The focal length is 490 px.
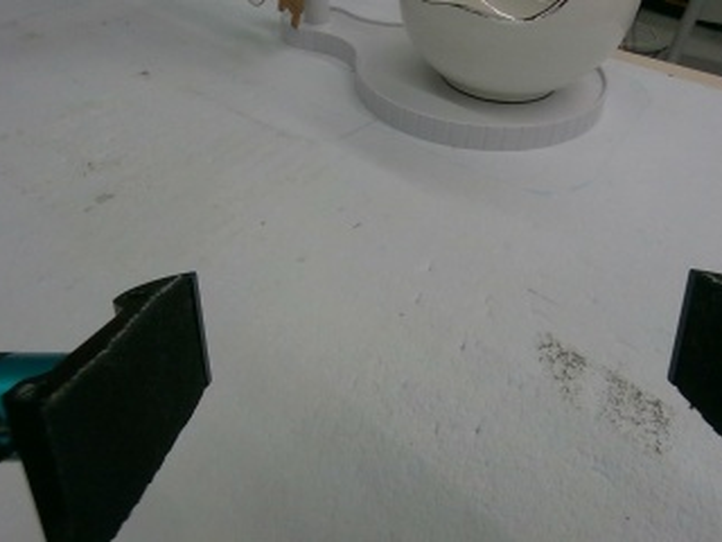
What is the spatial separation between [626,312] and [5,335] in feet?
0.792

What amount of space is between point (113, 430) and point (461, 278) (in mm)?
161

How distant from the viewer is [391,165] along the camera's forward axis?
267 millimetres

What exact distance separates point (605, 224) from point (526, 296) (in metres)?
0.067

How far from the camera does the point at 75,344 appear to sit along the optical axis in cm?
18.7

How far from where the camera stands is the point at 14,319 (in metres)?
0.196

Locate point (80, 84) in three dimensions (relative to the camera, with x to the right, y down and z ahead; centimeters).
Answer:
(-18.8, -12.5, 33.7)

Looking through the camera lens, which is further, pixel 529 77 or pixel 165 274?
pixel 529 77

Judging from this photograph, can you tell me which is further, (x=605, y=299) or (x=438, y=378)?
(x=605, y=299)

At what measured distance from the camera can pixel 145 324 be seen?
74 millimetres

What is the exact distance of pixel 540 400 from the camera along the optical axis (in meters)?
0.167

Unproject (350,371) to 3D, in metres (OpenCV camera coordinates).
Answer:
(-0.003, 0.036, 0.177)

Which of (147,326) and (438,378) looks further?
(438,378)

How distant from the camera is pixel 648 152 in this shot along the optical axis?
0.902 feet

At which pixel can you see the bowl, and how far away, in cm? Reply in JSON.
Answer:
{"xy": [522, 39], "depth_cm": 24.0}

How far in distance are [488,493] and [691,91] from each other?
330mm

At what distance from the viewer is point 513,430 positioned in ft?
0.524

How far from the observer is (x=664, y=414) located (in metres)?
0.162
